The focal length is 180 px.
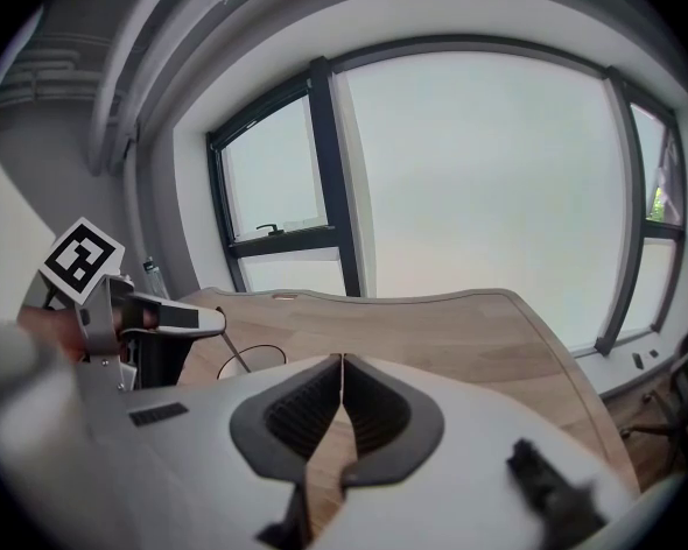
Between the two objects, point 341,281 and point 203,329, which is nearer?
point 203,329

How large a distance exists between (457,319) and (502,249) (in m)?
0.598

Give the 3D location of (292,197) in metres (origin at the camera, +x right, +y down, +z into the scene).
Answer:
(-0.291, -0.433, 0.910)

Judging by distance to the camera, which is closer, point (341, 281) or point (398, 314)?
point (398, 314)

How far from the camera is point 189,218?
0.874 meters

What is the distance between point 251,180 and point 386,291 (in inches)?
42.23

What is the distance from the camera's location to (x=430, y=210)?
0.697 metres

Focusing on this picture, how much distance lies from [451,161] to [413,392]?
0.857 meters

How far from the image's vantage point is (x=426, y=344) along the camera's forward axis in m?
0.281

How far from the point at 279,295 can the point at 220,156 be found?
116.4cm

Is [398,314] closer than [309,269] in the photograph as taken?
Yes

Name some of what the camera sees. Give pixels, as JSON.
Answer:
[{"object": "spoon", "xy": [231, 346]}]

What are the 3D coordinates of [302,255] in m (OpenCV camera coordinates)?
(-0.239, -0.110, 0.992)

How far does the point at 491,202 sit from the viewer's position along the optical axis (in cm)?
58.5

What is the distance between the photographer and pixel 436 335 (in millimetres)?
298

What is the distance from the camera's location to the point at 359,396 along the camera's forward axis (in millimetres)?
89

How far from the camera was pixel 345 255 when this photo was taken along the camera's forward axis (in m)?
0.801

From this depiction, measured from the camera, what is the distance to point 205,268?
3.264 feet
